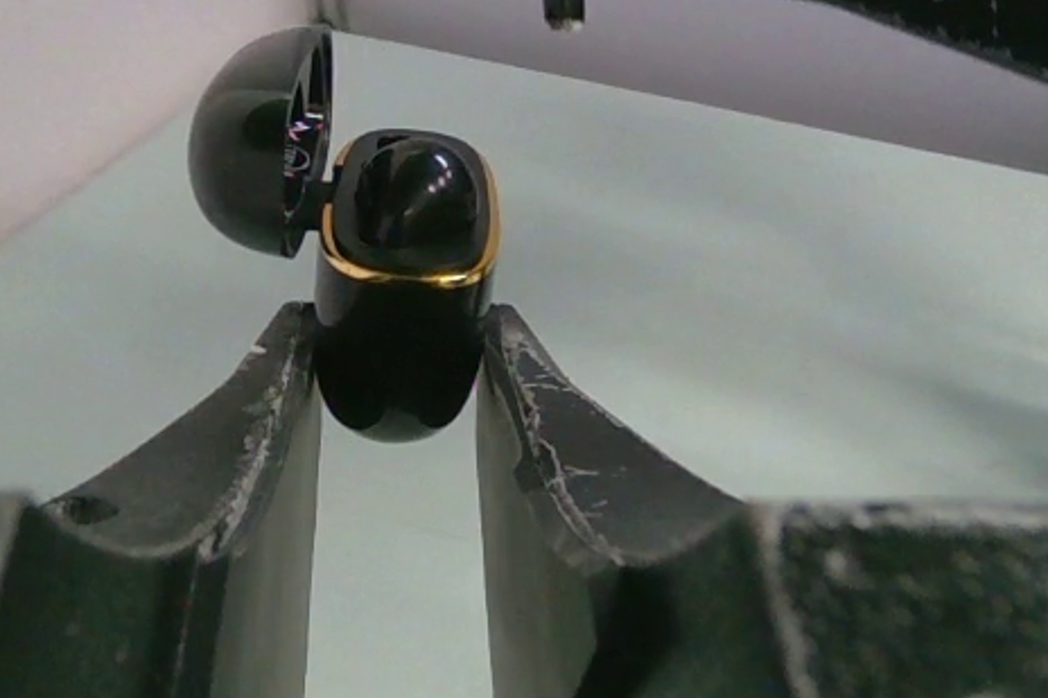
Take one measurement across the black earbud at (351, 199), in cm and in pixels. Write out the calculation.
True span ≈ 5.4 cm
Endpoints: (252, 43), (471, 388)
Apparent span = √((471 − 252)² + (388 − 43)²) = 409 px
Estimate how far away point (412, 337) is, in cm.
11.9
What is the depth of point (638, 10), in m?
0.829
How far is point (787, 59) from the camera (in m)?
0.786
